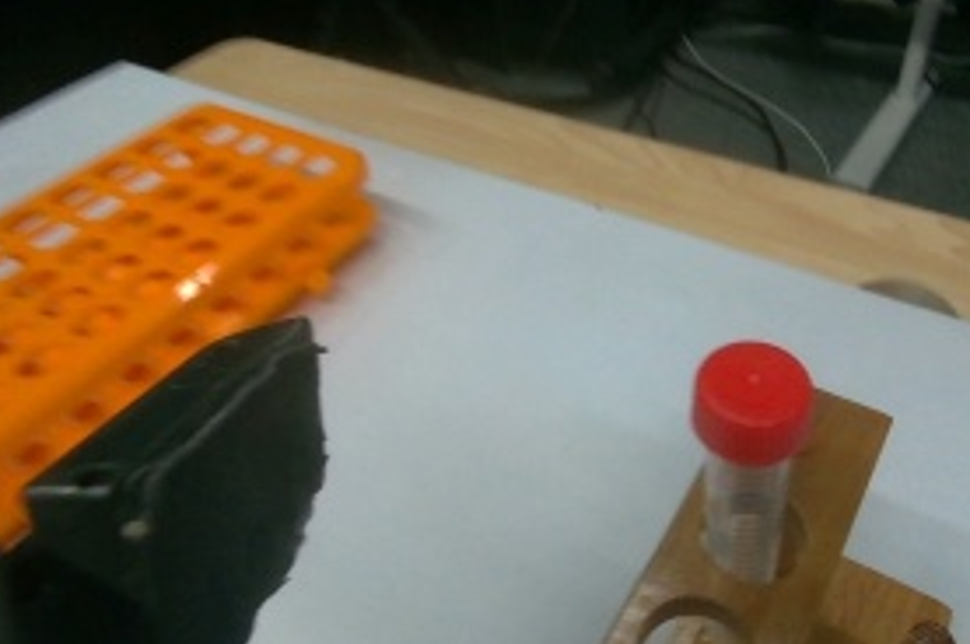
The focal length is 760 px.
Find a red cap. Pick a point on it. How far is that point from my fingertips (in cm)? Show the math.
Where the fingertips would meet: at (636, 358), depth ~ 11.2 cm
Red cap: at (754, 393), depth ~ 13.1 cm
Forward = object depth - fingertip depth = 13.1 - 11.2 = 1.9 cm
Right of the fingertips ~ 2.2 cm
Down from the fingertips ~ 0.7 cm
Total distance = sqrt(forward**2 + right**2 + down**2) = sqrt(1.9**2 + 2.2**2 + 0.7**2) = 3.0 cm
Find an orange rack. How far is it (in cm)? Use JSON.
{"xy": [8, 341], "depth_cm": 28.1}
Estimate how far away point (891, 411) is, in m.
0.29
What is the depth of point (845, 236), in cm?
39.2
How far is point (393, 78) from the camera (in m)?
0.55
